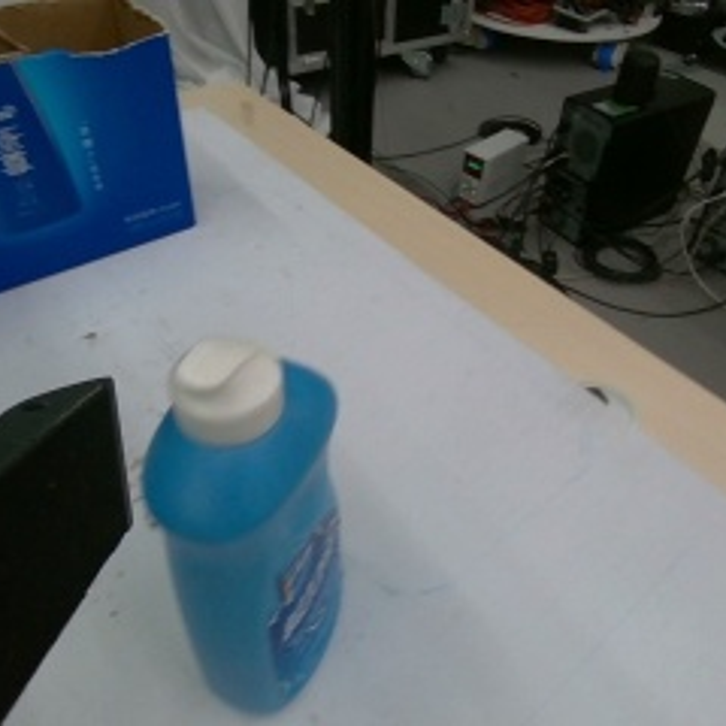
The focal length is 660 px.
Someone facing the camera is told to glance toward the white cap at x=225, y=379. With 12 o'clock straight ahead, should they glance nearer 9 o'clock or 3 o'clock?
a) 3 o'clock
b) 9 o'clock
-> a)
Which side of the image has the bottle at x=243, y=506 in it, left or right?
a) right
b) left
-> b)
